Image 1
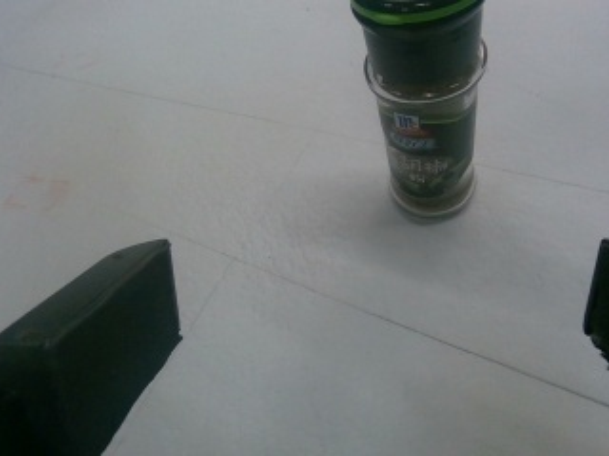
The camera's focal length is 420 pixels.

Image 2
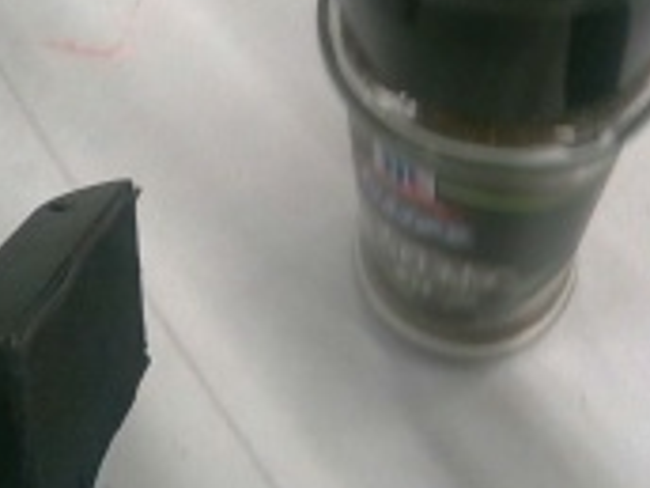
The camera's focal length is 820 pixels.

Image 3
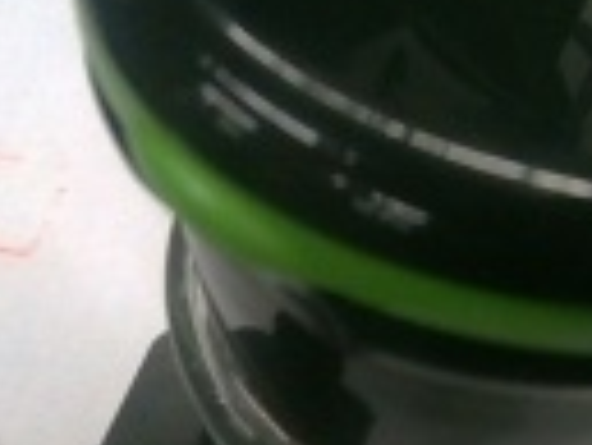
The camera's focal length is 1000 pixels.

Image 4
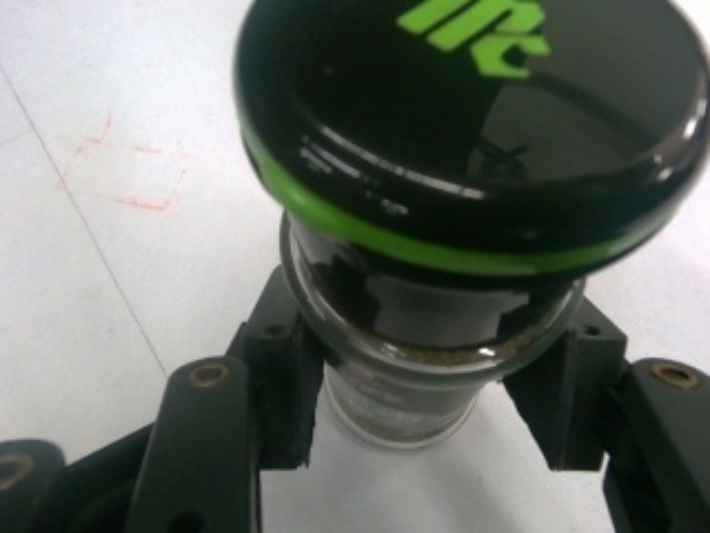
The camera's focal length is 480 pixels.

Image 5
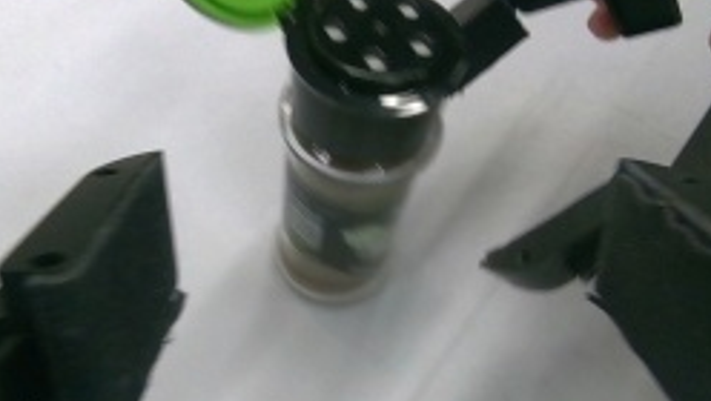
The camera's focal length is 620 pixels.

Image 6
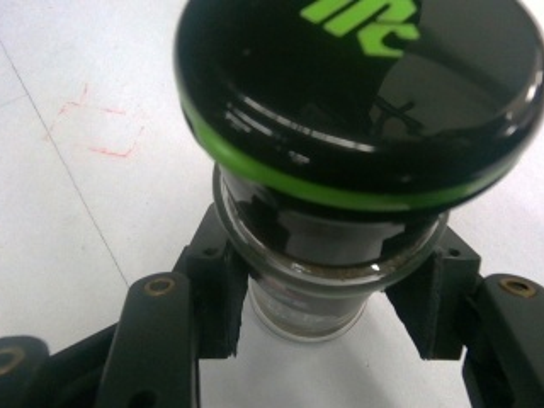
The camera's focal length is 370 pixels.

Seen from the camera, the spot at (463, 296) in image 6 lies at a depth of 2.8 inches.
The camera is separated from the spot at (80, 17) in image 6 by 8.2 inches.
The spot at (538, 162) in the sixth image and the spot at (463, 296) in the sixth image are 4.7 inches apart.
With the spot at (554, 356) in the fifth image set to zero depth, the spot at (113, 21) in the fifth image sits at 2.5 inches.
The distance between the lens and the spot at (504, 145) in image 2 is 3.4 inches.
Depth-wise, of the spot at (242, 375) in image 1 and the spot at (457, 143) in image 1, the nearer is the spot at (457, 143) in image 1.
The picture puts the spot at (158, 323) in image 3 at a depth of 7.6 inches.
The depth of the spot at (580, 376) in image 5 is 8.4 inches.
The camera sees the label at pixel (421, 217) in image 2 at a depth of 4.2 inches.
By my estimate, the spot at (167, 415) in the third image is 3.2 inches from the camera.
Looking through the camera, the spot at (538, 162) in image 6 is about 6.1 inches away.
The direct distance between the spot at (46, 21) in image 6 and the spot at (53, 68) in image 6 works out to 1.5 inches.
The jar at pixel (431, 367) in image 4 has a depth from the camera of 2.6 inches.
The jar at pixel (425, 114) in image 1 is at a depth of 5.5 inches.
